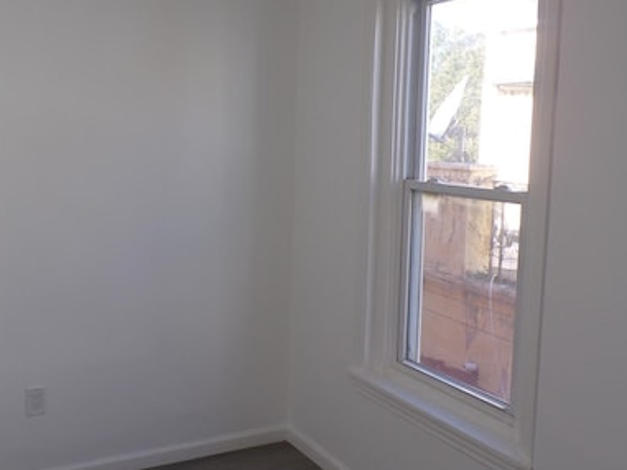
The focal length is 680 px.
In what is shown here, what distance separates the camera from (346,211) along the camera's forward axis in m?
3.10

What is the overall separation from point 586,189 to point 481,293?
27.6 inches

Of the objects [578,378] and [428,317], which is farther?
[428,317]

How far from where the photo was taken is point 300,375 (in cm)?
350

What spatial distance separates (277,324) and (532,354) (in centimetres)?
155

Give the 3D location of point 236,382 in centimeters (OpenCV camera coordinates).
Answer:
(-39, 74, 342)

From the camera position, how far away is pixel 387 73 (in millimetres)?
2846

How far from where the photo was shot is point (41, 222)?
2.81 metres

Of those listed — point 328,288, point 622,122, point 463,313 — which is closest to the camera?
point 622,122

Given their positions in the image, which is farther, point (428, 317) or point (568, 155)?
point (428, 317)

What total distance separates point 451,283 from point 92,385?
1.64 meters

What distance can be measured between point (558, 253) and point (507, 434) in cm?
73

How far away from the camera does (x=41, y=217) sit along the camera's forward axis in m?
2.81

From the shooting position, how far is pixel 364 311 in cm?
302

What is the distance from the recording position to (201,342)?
329cm

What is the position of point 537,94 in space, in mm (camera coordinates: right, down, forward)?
(702, -445, 2161)

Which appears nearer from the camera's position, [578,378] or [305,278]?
[578,378]

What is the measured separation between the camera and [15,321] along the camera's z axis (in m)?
2.81

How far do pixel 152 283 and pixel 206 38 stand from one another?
1176 millimetres

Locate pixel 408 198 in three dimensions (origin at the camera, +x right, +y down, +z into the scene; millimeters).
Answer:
(397, -158, 2865)

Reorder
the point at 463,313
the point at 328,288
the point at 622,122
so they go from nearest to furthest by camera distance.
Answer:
the point at 622,122 → the point at 463,313 → the point at 328,288

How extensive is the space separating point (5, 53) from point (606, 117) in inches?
87.8

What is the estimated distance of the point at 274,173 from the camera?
3.39 m
